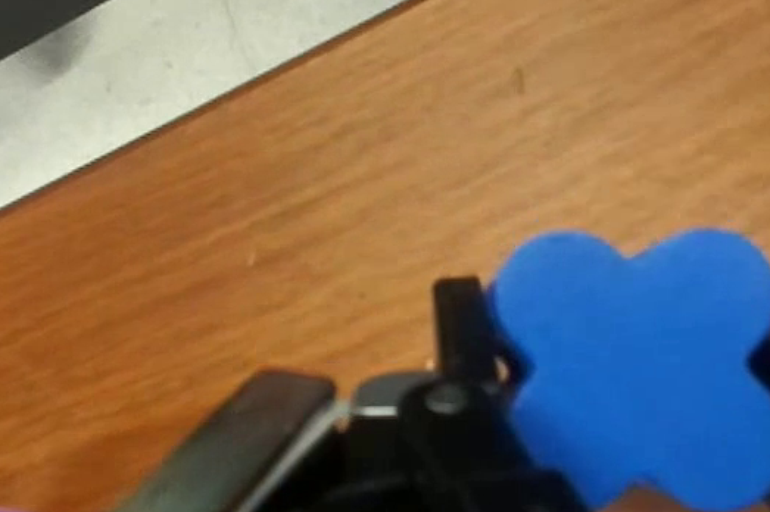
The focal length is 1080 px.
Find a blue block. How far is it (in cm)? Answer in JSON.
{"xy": [644, 365], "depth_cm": 14.1}
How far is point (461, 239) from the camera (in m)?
0.223
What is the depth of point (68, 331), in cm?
25.5
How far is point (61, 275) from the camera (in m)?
0.258
